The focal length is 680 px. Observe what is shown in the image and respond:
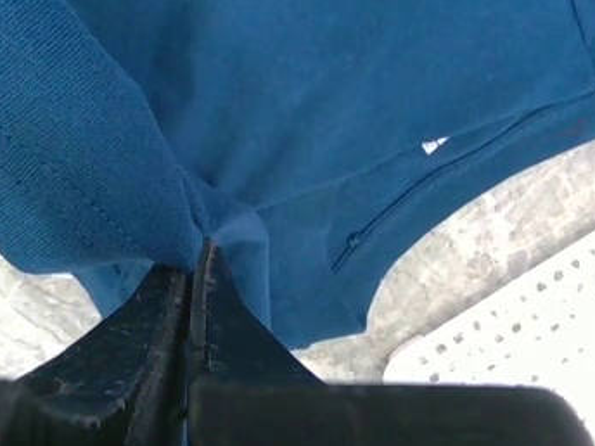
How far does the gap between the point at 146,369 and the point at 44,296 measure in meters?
0.186

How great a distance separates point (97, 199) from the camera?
119 millimetres

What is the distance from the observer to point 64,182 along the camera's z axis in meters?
0.117

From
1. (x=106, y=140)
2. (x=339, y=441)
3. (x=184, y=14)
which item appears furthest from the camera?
(x=184, y=14)

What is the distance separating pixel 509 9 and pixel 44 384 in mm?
230

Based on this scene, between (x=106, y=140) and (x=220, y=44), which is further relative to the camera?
(x=220, y=44)

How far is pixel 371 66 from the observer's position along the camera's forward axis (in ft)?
0.802

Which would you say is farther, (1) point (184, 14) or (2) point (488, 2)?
(2) point (488, 2)

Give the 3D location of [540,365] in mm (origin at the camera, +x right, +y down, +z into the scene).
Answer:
(126, 74, 379)

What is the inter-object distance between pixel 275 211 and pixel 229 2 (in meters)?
0.084

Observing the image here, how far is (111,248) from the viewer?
123mm

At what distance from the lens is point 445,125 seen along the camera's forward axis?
27.0 cm

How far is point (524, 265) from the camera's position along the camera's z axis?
0.344 meters

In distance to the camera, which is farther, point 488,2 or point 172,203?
point 488,2

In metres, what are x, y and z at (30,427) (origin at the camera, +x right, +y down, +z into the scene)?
(-0.015, 0.011, 0.036)

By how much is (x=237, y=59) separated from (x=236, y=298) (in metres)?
0.131

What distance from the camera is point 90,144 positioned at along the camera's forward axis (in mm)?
116

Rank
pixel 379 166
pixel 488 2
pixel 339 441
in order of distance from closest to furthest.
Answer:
1. pixel 339 441
2. pixel 488 2
3. pixel 379 166

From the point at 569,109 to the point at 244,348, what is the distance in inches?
9.62

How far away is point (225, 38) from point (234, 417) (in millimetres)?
196

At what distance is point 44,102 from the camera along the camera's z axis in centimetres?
11.2

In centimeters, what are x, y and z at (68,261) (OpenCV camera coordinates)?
(-4.3, 0.7, 12.5)

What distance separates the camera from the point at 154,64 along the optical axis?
0.210m
